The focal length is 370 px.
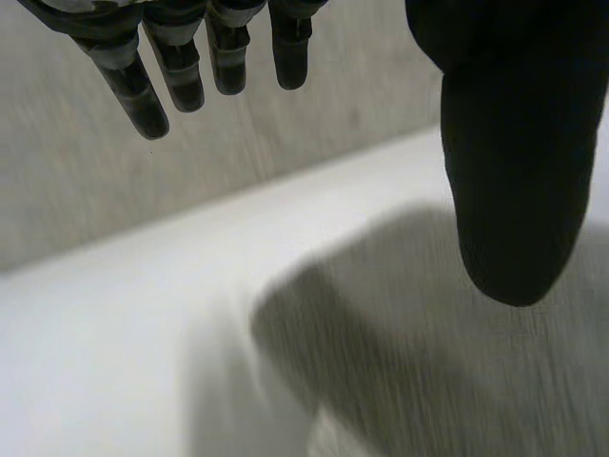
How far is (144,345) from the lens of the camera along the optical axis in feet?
1.160

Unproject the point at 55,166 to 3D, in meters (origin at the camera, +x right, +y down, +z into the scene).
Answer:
(-0.404, -0.106, 0.600)

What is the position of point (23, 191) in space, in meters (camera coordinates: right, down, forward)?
(-0.453, -0.064, 0.595)

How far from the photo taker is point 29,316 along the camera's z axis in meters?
0.453

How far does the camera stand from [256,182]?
2.365ft

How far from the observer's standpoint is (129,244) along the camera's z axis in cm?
60.7

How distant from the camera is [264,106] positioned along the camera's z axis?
2.243 feet

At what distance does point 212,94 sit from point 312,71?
0.625 feet

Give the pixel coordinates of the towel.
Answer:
(428, 352)

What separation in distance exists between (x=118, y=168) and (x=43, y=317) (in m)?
0.283

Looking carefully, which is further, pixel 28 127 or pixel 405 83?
pixel 405 83

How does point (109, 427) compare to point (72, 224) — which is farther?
point (72, 224)

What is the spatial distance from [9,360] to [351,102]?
65.9 centimetres

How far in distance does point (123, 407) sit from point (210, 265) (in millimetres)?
193

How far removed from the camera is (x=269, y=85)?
0.676m

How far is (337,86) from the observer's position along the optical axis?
0.719 m

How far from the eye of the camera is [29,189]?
597 mm

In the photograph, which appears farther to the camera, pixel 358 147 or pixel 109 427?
pixel 358 147
